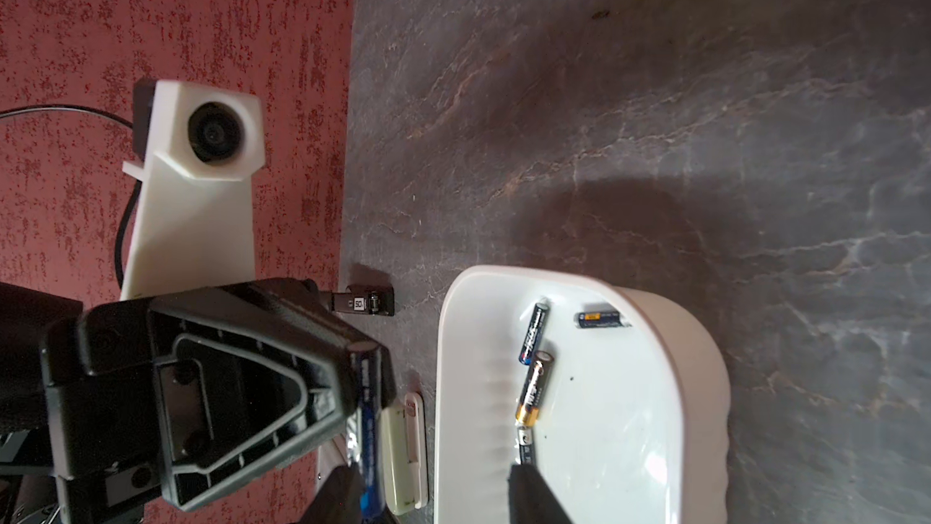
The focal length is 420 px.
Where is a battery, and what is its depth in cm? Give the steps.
Pixel: (535, 330)
Edge pixels: (524, 365), (544, 302)
Span in the image = sqrt((544 - 524)^2 + (365 - 302)^2) = 66 px
True span ≈ 4.4 cm
Distance = focal length * true span / span in the image = 420 * 4.4 / 66 = 28.0 cm
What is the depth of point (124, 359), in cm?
13.2
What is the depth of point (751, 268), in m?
0.186
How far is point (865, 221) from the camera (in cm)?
15.5
